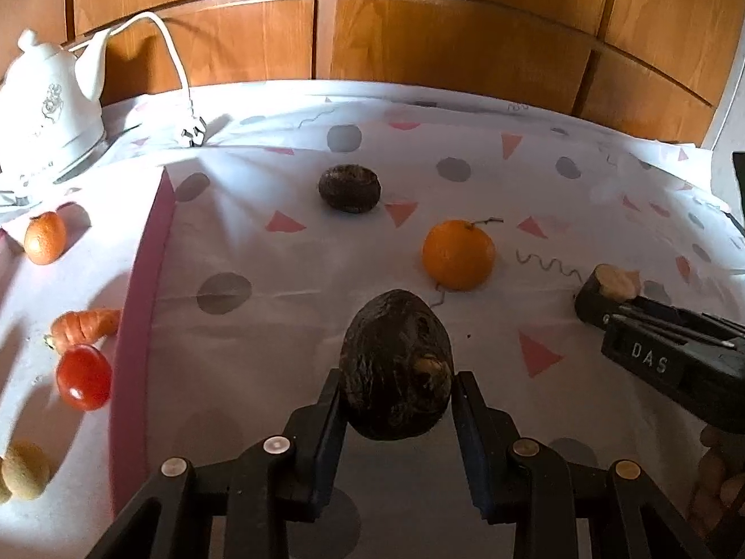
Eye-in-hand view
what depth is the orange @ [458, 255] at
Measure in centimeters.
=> around 17.9 cm
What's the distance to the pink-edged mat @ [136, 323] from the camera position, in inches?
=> around 4.8 in
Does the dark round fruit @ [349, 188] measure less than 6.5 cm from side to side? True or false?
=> true
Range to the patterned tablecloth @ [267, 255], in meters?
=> around 0.188 m
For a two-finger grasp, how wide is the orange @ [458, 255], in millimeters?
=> around 40 mm
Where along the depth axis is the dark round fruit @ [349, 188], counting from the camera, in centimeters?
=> around 21.7 cm
